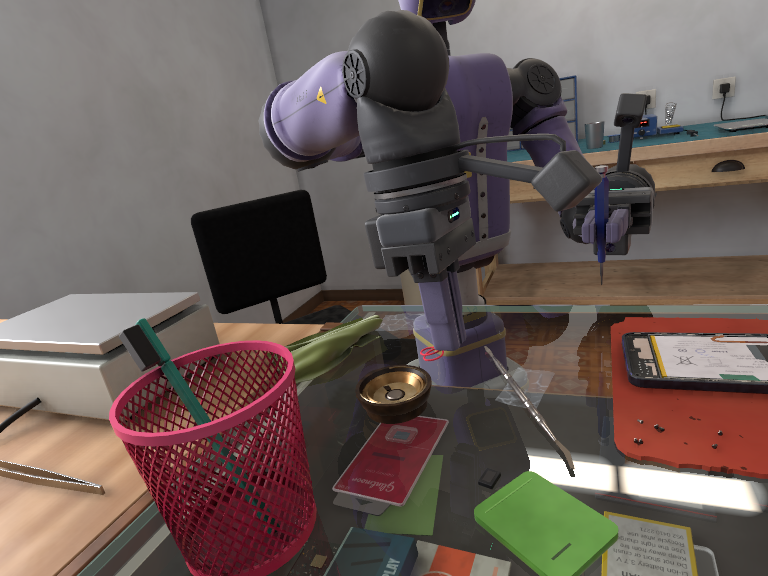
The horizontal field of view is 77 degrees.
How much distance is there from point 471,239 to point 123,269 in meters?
1.964

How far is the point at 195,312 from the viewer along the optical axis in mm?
482

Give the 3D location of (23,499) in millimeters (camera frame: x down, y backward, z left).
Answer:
(149, -338, 254)

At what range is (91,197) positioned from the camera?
1.832 meters

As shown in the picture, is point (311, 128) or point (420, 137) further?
point (311, 128)

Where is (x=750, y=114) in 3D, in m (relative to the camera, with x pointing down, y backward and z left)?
(-0.782, -2.164, -1.653)

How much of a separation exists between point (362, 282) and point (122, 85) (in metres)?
1.764

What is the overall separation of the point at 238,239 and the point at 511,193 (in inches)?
46.72

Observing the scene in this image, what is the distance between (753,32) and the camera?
6.756 ft

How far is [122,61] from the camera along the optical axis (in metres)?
1.964

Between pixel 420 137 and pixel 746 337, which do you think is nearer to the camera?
pixel 420 137

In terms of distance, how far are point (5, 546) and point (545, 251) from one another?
270.6 centimetres

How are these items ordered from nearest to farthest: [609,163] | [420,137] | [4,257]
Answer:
1. [420,137]
2. [4,257]
3. [609,163]

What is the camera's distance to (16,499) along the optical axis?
13.34 inches

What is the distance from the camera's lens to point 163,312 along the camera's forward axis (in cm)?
44.8

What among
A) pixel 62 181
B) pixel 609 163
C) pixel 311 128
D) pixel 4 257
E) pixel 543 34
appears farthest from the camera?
pixel 543 34

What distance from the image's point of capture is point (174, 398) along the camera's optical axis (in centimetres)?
44.2

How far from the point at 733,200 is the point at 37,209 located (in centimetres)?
295.0

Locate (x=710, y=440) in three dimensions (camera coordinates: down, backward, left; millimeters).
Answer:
(90, -283, -192)

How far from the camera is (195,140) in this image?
232.2cm

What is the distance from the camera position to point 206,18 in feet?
7.882

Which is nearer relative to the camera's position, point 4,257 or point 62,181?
point 4,257

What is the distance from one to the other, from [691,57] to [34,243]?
9.130 feet
